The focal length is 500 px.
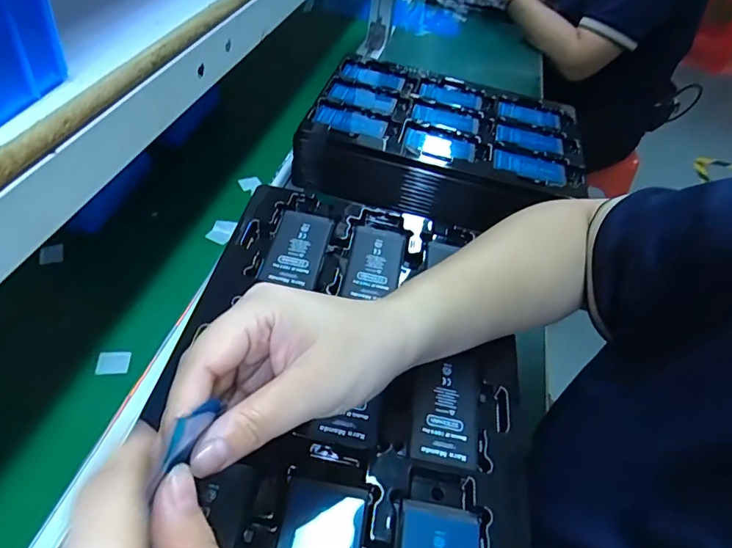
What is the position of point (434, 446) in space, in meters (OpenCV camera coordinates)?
(0.042, 0.105, 0.304)

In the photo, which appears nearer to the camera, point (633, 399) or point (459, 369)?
point (633, 399)

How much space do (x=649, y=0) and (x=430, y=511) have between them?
39.93 inches

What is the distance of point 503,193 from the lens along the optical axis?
54.2 cm

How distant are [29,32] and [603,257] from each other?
34.0 centimetres

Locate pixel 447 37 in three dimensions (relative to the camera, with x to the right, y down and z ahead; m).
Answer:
(0.165, -0.479, 0.996)

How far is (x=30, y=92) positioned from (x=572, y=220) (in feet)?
1.100

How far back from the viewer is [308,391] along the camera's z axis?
21.6 centimetres

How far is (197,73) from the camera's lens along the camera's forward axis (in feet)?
1.201

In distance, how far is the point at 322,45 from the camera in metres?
1.030

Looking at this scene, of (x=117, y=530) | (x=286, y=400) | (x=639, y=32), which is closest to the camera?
(x=117, y=530)

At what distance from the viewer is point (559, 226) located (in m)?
0.346

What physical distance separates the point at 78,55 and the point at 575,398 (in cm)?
100.5

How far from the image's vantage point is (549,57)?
958 millimetres

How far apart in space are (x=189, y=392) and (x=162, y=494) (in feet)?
0.135

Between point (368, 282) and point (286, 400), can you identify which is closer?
point (286, 400)

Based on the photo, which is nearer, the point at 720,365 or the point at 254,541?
the point at 720,365

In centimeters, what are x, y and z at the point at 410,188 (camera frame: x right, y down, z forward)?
(5.0, -9.8, 56.1)

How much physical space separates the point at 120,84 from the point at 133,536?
24.8cm

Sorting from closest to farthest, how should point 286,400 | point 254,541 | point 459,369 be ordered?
point 286,400, point 254,541, point 459,369

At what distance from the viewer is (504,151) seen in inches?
22.74

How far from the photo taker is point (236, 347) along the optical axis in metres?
0.212

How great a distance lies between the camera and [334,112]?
0.594 metres
